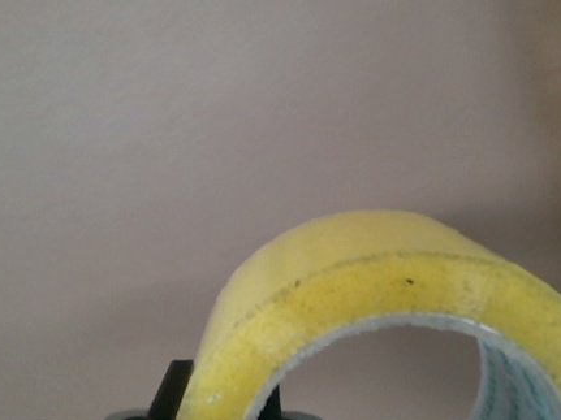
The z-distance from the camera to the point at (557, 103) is 281 mm.
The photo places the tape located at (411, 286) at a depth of 112 mm.
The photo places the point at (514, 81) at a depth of 284 mm.
